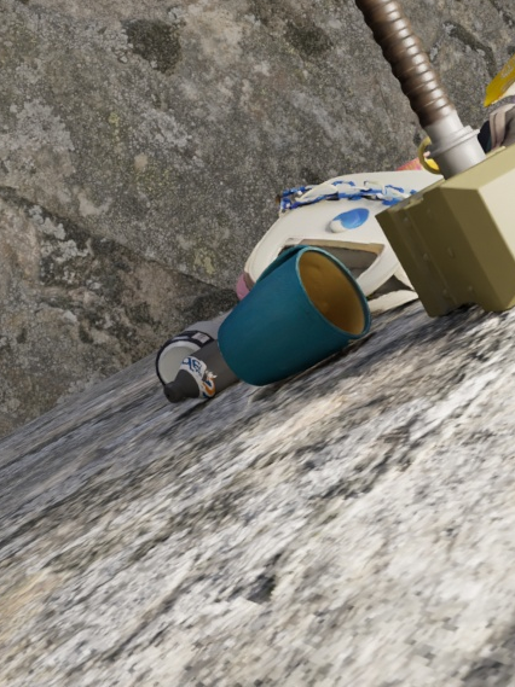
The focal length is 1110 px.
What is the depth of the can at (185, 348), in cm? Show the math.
Opposite edges: (158, 378), (221, 317)
Real size ≈ 9.8 cm
Apparent size = √((221 - 158)² + (378 - 317)²) = 88 px
Distance from the camera = focal length · real size / apparent size = 1110 · 9.8 / 88 = 123.6 cm
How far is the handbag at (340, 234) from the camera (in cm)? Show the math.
Opposite edges: (237, 293), (415, 293)
Real size ≈ 16.1 cm
Apparent size = 415 - 237 = 178 px
Distance from the camera = focal length · real size / apparent size = 1110 · 16.1 / 178 = 100.4 cm
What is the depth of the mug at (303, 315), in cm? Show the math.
Opposite edges: (222, 355), (355, 279)
Real size ≈ 12.4 cm
Apparent size = √((355 - 222)² + (355 - 279)²) = 153 px
Distance from the camera = focal length · real size / apparent size = 1110 · 12.4 / 153 = 90.0 cm
